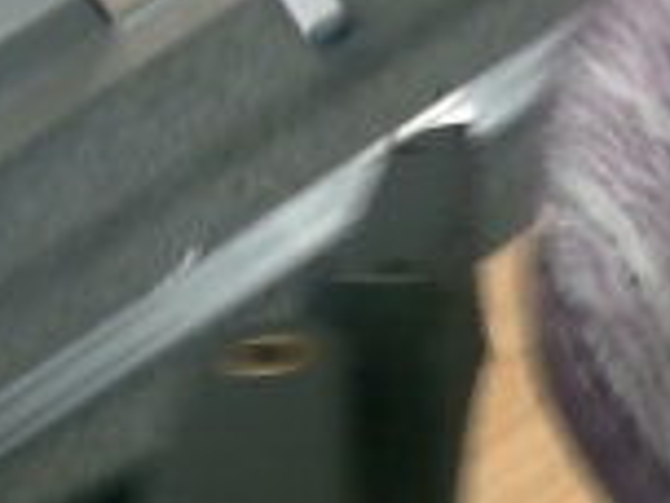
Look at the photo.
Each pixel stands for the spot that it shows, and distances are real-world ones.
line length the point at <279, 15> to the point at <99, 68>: 0.28 m
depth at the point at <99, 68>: 1.51 m
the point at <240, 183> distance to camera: 1.30 m
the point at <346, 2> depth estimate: 1.40 m
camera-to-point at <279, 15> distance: 1.44 m
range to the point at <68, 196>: 1.40 m
